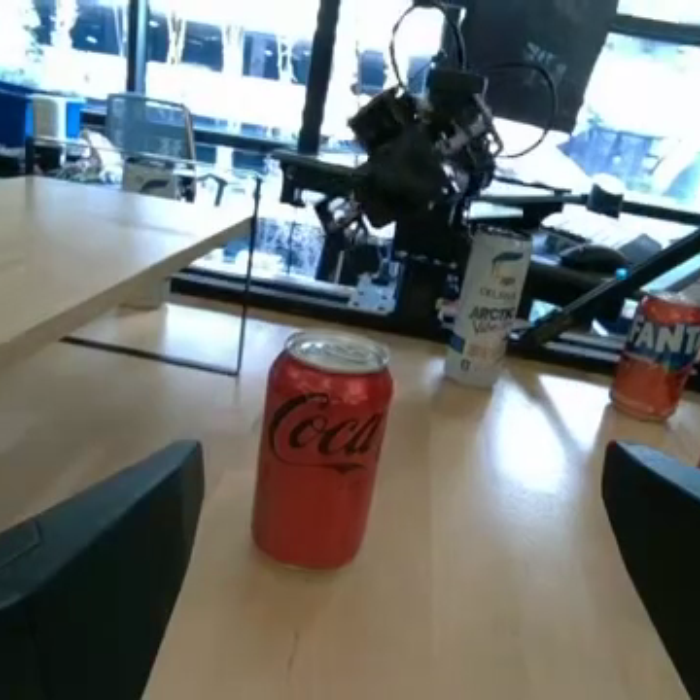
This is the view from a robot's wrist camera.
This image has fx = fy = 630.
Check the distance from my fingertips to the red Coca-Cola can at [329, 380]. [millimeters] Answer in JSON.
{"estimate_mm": 193}
